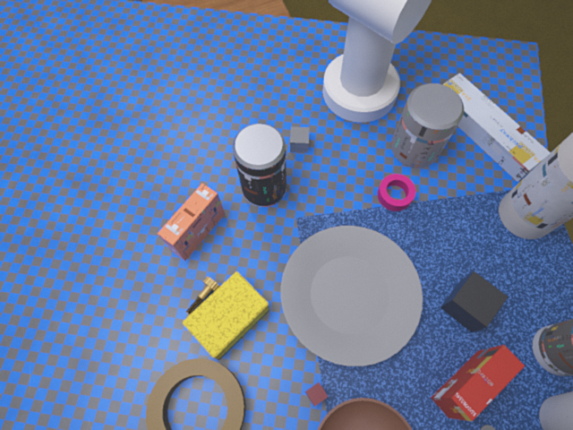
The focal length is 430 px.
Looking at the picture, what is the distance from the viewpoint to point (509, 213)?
1.955ft

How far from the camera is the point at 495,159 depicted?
0.655m

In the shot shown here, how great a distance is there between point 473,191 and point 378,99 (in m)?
0.196

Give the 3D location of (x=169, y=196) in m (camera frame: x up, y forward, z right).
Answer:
(0.027, 0.640, -0.173)

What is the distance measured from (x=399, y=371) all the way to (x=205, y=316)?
0.252 m

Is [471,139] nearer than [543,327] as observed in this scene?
No

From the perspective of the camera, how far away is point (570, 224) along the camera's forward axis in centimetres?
161.0

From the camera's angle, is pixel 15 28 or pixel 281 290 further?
pixel 15 28

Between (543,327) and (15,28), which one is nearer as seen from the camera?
(543,327)

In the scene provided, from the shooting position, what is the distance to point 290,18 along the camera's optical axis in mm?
774

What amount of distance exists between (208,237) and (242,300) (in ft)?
0.393

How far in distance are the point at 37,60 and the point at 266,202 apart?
487mm

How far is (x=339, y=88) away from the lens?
2.199 ft

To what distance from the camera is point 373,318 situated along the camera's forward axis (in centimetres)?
56.4

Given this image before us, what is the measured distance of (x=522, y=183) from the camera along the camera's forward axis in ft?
1.862

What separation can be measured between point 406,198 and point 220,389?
355 mm

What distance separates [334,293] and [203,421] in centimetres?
22.5

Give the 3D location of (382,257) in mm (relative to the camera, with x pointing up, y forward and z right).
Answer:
(-58, 589, 131)

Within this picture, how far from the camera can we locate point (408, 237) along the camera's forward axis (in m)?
0.611

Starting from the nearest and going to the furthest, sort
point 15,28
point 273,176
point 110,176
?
point 273,176 → point 110,176 → point 15,28

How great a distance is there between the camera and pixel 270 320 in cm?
56.9

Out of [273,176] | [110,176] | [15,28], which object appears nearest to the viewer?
[273,176]

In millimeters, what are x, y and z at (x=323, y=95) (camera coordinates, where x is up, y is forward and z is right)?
(193, 699, 60)
